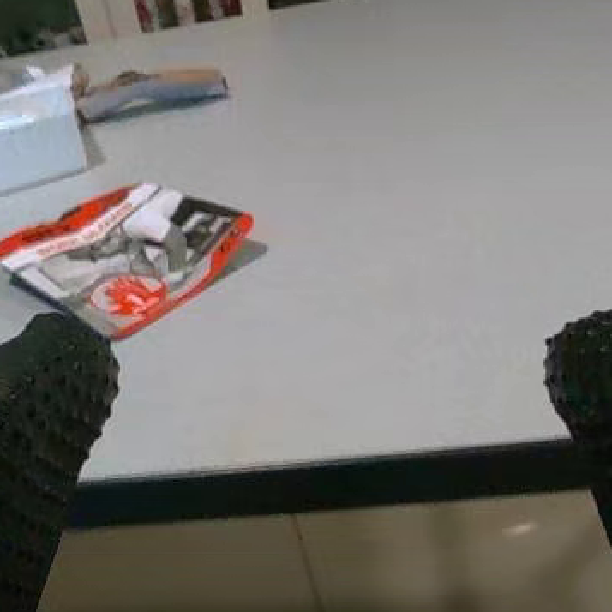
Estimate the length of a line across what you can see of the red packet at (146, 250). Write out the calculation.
Real size ≈ 7.8 cm
Edges: (41, 297), (239, 210)
Size in pixels = √((239 - 41)² + (297 - 210)²) = 216 px
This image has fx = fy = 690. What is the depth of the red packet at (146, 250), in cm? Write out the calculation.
Distance from the camera = focal length · real size / size in pixels = 690 · 7.8 / 216 = 24.9 cm
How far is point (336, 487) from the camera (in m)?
0.173
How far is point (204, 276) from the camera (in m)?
0.246
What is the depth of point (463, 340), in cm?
20.0
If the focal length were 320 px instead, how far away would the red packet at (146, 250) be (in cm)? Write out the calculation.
Distance from the camera = focal length · real size / size in pixels = 320 · 7.8 / 216 = 11.6 cm
